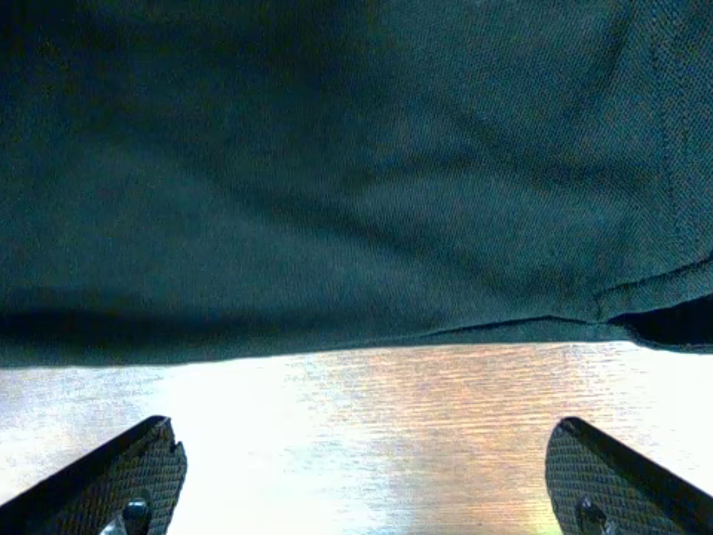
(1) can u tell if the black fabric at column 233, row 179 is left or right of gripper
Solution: left
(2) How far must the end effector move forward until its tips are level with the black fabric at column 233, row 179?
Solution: 9.7 centimeters
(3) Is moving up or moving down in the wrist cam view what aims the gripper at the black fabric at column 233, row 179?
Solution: up
